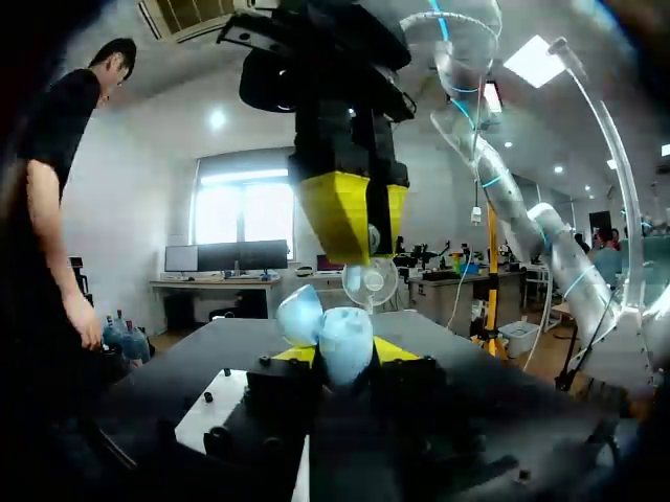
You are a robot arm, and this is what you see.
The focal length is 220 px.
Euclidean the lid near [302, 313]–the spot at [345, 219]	0.051 m.
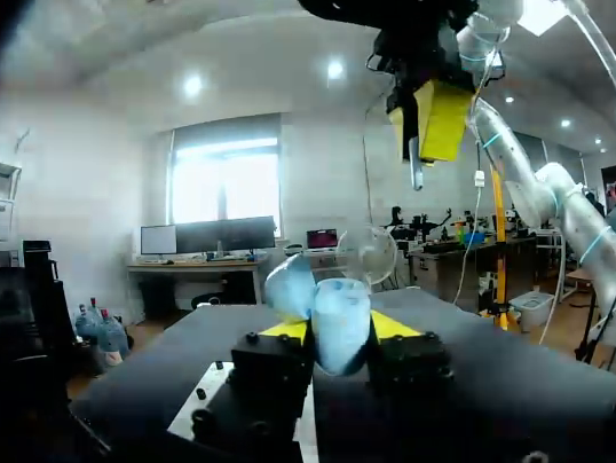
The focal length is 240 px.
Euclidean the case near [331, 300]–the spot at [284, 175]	2.744 m.
